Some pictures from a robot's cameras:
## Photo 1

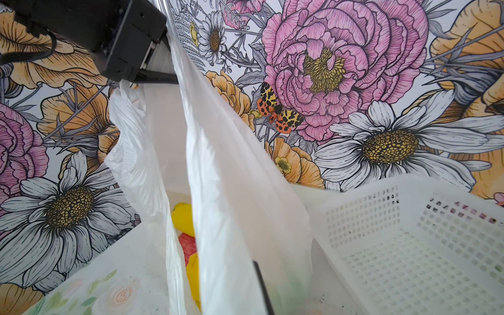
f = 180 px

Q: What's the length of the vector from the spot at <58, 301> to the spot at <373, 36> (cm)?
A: 84.4 centimetres
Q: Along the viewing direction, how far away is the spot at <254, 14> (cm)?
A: 48.6 centimetres
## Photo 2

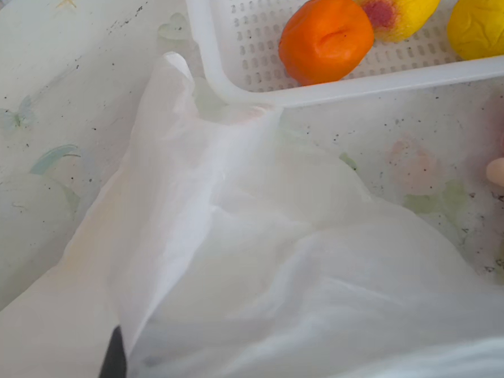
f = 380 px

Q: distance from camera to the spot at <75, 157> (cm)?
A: 36.0 centimetres
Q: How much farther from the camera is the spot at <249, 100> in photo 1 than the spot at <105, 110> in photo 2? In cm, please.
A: 22.8 centimetres
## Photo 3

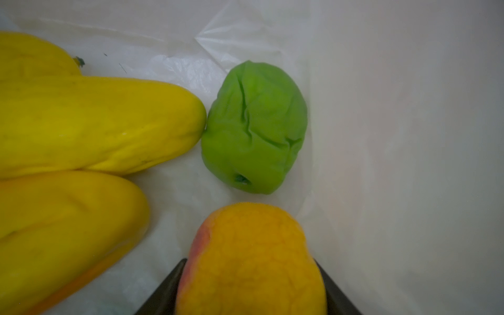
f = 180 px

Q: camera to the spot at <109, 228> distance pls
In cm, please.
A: 7.9 centimetres
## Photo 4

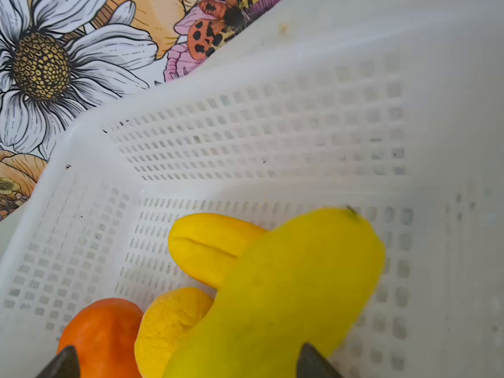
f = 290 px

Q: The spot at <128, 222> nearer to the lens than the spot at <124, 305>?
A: No
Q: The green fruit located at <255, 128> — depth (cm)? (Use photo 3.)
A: 9.4 centimetres
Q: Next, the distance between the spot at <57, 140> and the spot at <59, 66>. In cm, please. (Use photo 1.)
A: 16.1 centimetres
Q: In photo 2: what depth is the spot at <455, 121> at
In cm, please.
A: 41.2 centimetres
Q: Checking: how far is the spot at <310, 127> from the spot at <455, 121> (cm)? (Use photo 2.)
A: 12.4 centimetres
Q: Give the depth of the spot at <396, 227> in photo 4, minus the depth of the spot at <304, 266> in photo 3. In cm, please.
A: 13.6 centimetres
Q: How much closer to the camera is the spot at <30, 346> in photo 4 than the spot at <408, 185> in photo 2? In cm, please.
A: 16.8 centimetres
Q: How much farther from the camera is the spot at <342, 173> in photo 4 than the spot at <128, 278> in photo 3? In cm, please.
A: 12.8 centimetres
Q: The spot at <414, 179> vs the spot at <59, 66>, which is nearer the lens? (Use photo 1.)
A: The spot at <414, 179>
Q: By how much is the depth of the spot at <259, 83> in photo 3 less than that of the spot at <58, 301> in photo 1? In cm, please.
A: 28.4 centimetres
